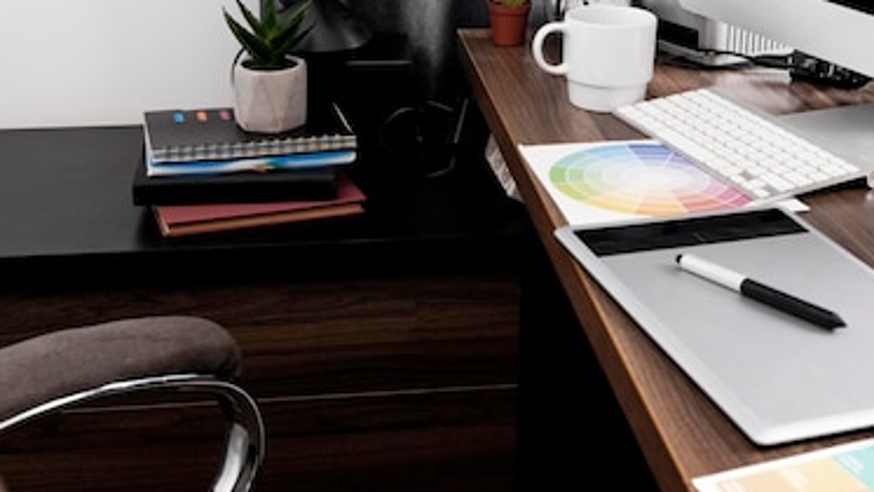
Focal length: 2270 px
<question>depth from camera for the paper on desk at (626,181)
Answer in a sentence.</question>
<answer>Seen from the camera, the paper on desk at (626,181) lies at a depth of 1.7 m.</answer>
